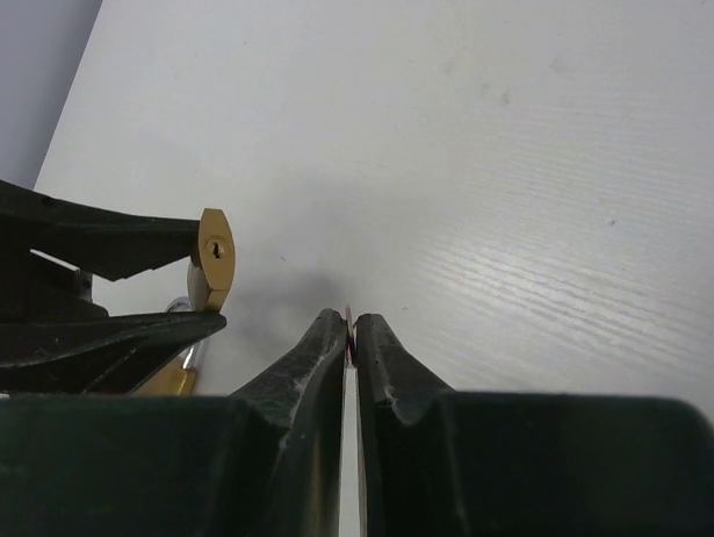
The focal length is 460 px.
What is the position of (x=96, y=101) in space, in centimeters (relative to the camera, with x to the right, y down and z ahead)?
(-32.8, -21.0, 57.0)

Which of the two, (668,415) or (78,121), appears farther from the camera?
(78,121)

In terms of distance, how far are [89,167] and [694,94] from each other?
583mm

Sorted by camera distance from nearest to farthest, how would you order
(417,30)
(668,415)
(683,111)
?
1. (668,415)
2. (683,111)
3. (417,30)

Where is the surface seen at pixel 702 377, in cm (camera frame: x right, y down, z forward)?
(14.3, 4.5, 18.5)

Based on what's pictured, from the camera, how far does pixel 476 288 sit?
24.7 centimetres

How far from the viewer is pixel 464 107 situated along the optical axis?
0.899 feet

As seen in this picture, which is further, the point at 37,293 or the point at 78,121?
the point at 78,121

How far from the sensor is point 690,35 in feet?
0.704

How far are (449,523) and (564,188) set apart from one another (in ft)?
0.750

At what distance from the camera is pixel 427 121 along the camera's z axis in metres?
0.287

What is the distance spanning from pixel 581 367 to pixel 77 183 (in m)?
0.580

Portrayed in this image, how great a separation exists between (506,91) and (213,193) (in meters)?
0.252

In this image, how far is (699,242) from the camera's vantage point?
196mm

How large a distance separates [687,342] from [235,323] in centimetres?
27.9

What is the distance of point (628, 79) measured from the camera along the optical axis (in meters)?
0.226

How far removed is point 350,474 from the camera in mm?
264

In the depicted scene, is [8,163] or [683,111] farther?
[8,163]

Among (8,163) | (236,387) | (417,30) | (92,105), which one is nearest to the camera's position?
(417,30)

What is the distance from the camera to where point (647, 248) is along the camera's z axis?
0.676 ft

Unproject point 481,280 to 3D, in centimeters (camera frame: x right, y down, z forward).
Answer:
(6.7, 0.7, 24.6)

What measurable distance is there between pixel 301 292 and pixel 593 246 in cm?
18.3

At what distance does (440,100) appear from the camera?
285 millimetres
